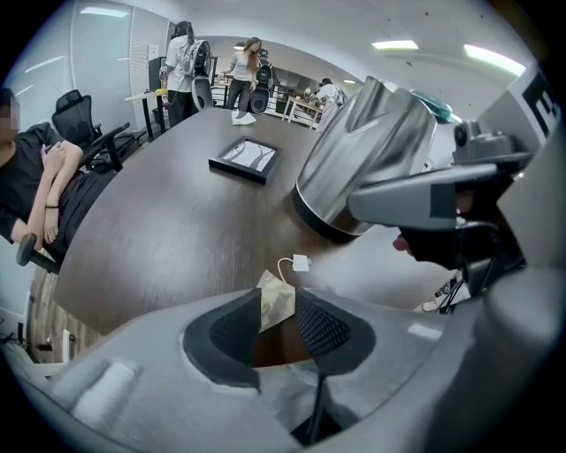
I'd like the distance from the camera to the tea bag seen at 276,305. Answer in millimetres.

143 millimetres

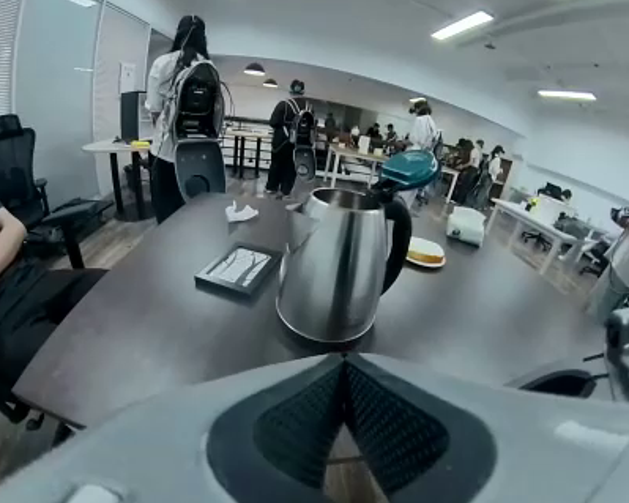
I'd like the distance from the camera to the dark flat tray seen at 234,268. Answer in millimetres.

464 millimetres

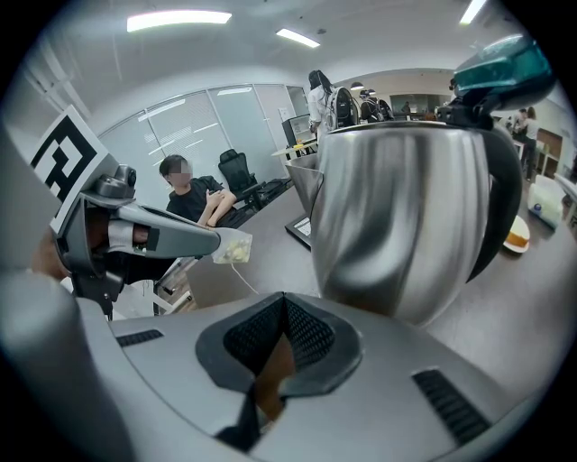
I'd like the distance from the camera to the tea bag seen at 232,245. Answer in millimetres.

156 millimetres

